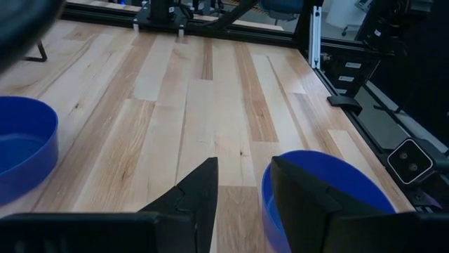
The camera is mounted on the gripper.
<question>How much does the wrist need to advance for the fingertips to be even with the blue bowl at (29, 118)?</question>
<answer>0.143m</answer>
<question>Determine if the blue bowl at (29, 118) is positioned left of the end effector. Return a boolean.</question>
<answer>True</answer>
